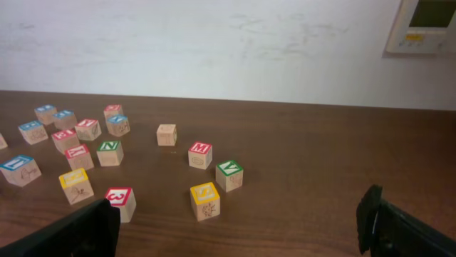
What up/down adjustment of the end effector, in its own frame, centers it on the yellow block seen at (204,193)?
Down 12.3 centimeters
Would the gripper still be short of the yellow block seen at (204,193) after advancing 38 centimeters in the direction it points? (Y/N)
N
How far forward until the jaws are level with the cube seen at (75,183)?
Approximately 17.1 centimeters
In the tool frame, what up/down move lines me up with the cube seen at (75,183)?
Down 12.0 centimeters
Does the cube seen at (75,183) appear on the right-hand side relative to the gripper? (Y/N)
N
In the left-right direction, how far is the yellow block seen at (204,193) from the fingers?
Left 2.7 centimeters
